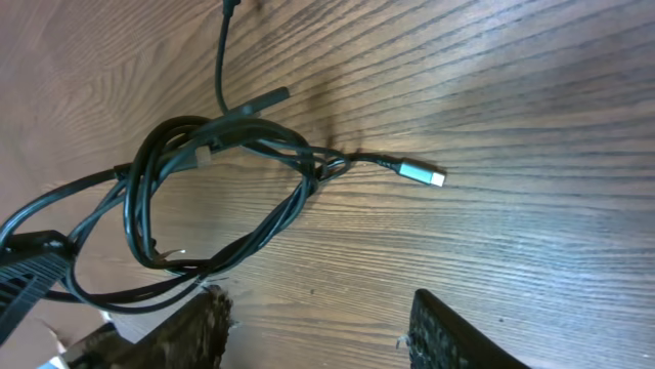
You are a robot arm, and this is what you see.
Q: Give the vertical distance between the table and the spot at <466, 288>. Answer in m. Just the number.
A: 0.000
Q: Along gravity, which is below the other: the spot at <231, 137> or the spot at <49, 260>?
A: spot at <231, 137>
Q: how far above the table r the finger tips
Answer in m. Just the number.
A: 0.140
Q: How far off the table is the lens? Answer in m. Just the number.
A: 0.197
